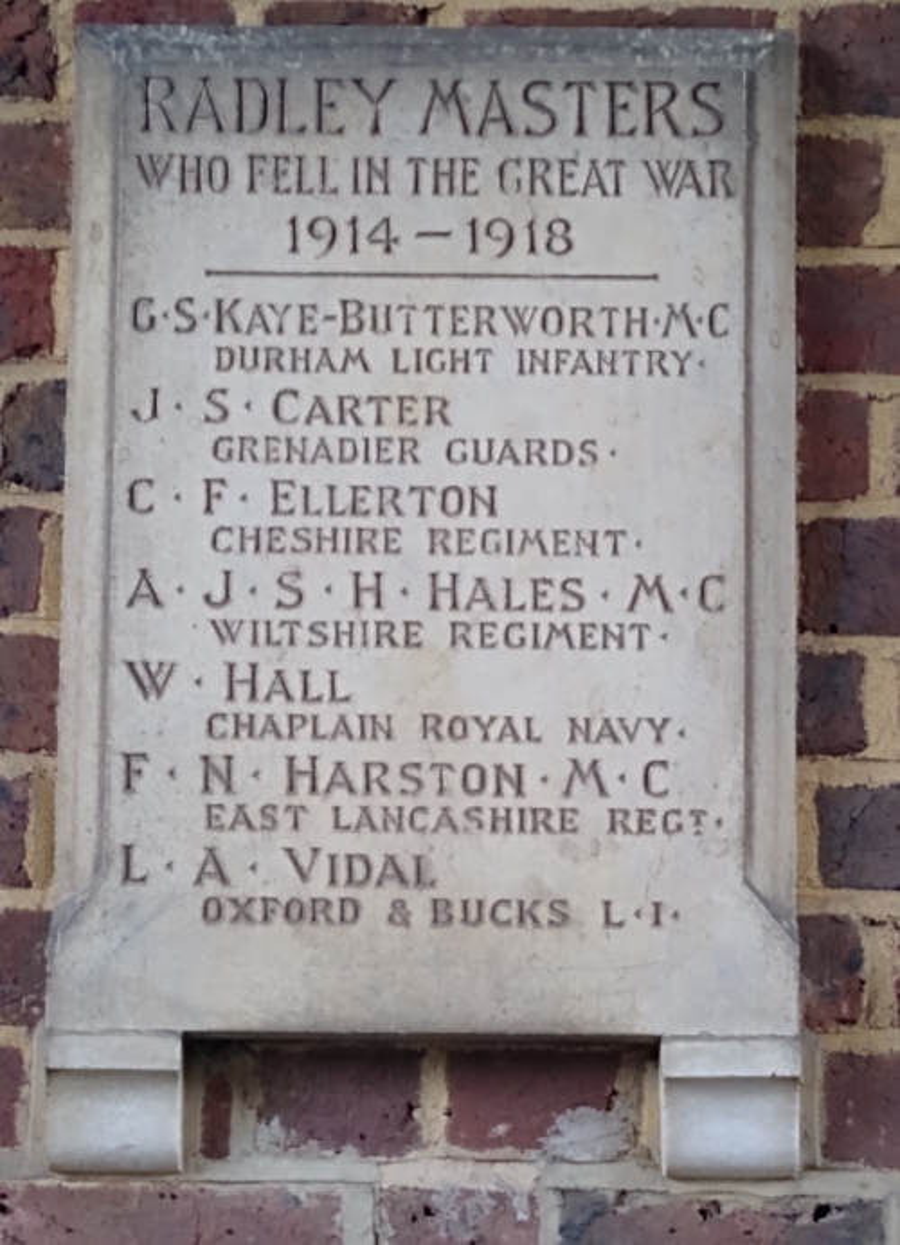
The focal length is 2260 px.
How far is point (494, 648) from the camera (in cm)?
150.4
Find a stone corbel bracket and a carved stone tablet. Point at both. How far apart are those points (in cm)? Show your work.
Stone corbel bracket: at (114, 1103), depth ≈ 149.3 cm
Carved stone tablet: at (427, 560), depth ≈ 150.8 cm
Gap across the image ≈ 41.4 cm
Depth gap = 150.8 − 149.3 = 1.5 cm
Distance = √(gap across the image² + depth gap²) = √(41.4² + 1.5²) = 41.4 cm
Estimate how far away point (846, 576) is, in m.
1.550
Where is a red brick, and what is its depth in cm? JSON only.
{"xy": [715, 1220], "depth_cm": 152.1}
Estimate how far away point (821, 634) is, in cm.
155.0
